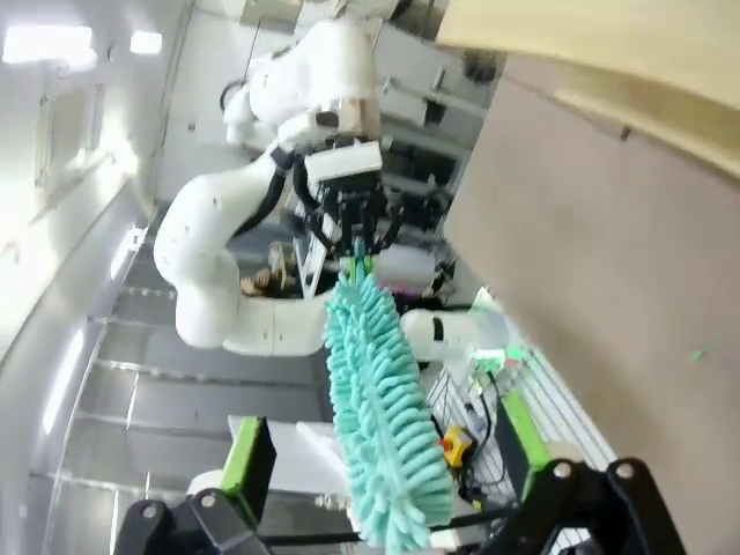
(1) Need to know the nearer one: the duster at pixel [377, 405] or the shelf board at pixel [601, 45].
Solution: the shelf board
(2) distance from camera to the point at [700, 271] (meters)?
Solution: 0.399 meters
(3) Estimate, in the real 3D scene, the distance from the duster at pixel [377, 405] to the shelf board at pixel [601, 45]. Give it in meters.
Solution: 0.283 meters
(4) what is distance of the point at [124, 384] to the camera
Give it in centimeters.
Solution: 307.3 centimeters
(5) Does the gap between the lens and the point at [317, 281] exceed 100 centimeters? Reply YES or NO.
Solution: YES
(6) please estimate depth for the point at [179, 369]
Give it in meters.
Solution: 3.498 meters
